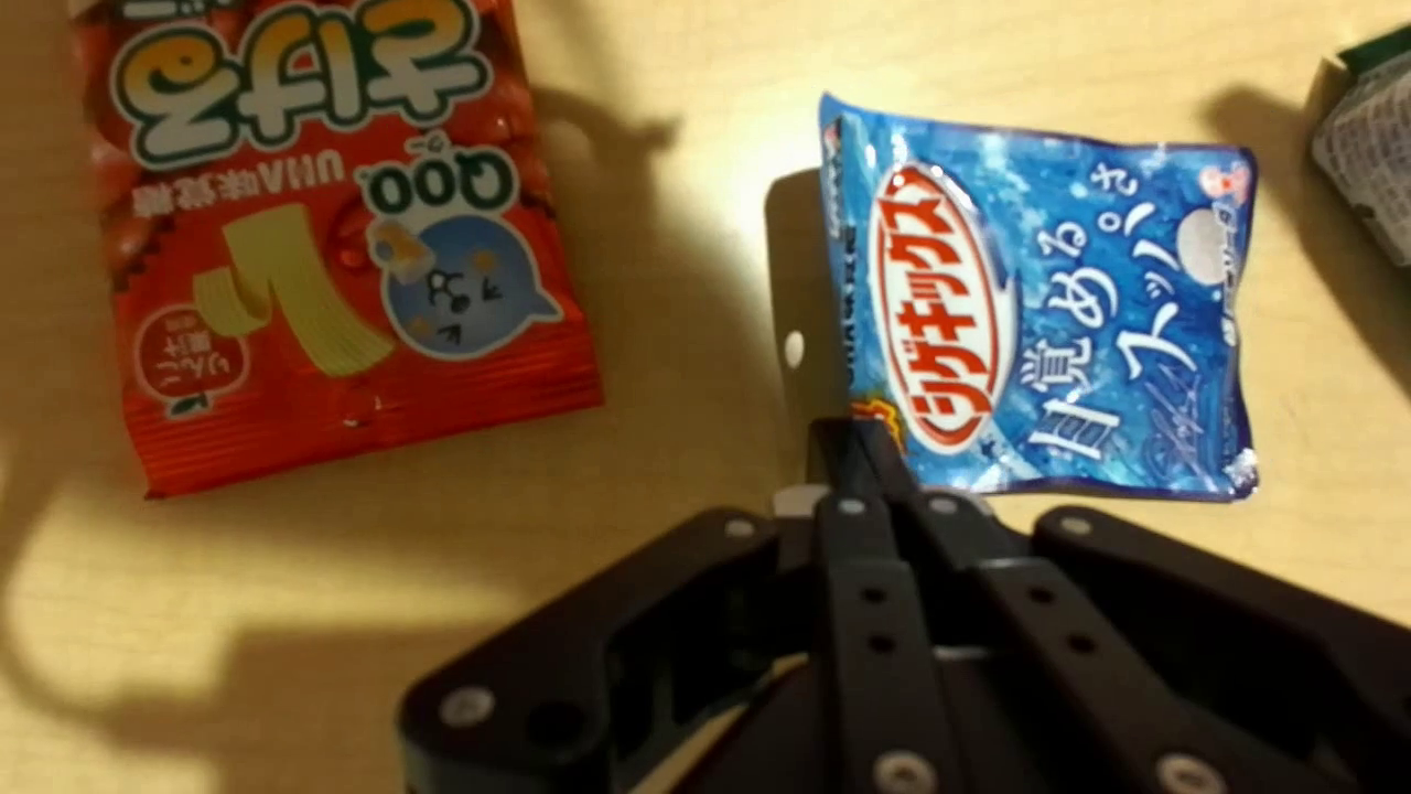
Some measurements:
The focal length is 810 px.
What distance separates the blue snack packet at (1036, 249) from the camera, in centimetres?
17.5 centimetres.
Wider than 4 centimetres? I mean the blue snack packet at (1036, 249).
Yes.
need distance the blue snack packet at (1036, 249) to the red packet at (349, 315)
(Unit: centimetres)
15.1 centimetres.
